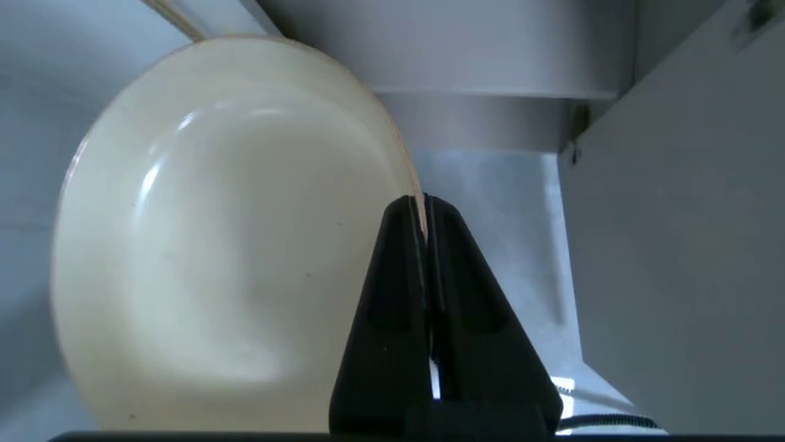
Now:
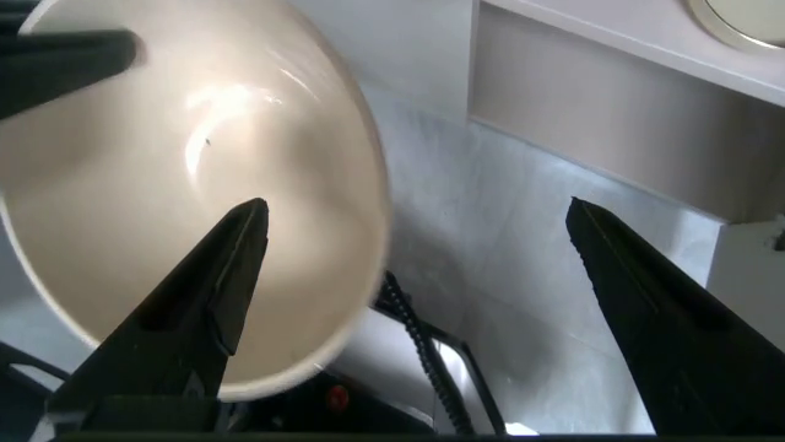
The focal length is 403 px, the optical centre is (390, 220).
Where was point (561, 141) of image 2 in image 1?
[425, 137]
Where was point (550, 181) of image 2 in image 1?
[439, 164]
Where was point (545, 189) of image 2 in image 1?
[438, 172]
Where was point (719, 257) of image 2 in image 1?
[561, 178]
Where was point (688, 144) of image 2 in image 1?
[512, 106]
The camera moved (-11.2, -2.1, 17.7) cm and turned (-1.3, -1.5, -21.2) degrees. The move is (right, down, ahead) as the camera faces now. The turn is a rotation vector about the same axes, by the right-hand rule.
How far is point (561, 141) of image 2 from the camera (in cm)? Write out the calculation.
Same point in image 1: (425, 137)
Lens distortion: small
Corrected for the turn = (425, 137) rotated by (1.3, 1.5, 21.2) degrees = (465, 148)
Parallax in x = 465 - 561 = -96 px
Pixels from centre = 465 - 390 = 75 px
Depth = (focal length × move right - pixels from centre × move ahead) / parallax = (403 × (-11.2) - 75 × 17.7) / (-96) = (-4513.6 - 1327.5) / (-96) = -5841.1 / (-96) = 60.8 cm
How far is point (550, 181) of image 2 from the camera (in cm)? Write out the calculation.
Same point in image 1: (439, 164)
Lens distortion: small
Corrected for the turn = (439, 164) rotated by (1.3, 1.5, 21.2) degrees = (468, 178)
Parallax in x = 468 - 550 = -82 px
Pixels from centre = 468 - 390 = 78 px
Depth = (focal length × move right - pixels from centre × move ahead) / parallax = (403 × (-11.2) - 78 × 17.7) / (-82) = (-4513.6 - 1380.6) / (-82) = -5894.2 / (-82) = 71.9 cm
